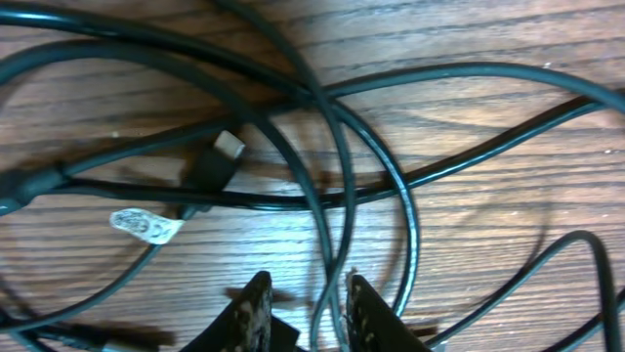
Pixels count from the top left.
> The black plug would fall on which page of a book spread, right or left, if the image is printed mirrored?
right
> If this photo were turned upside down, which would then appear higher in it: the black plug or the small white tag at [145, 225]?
the small white tag
